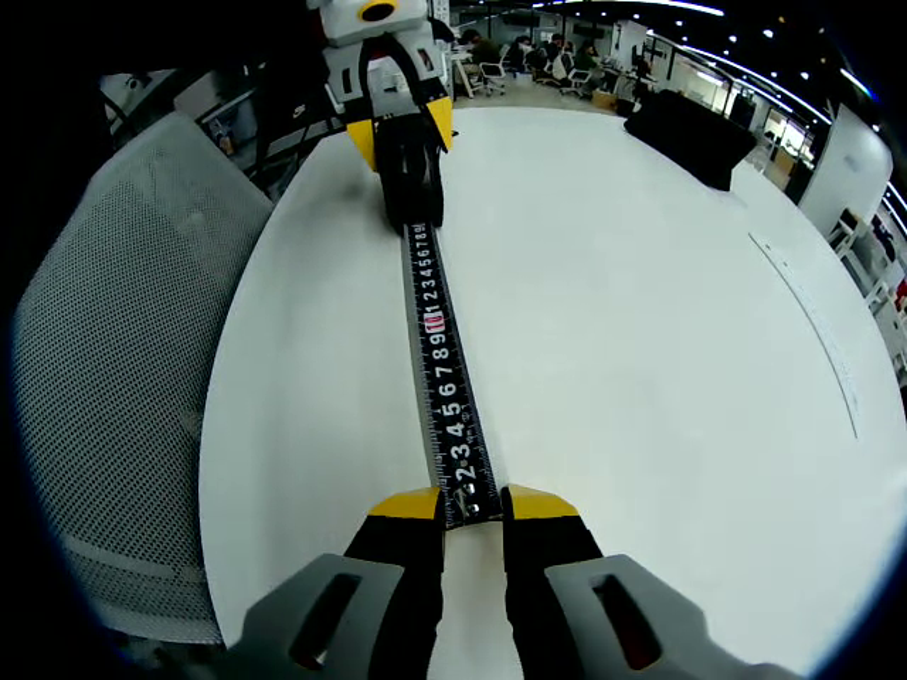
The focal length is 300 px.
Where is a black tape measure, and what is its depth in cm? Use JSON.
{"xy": [464, 473], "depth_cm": 11.7}
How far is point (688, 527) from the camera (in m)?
0.104
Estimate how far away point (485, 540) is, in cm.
11.4
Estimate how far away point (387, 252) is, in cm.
21.4
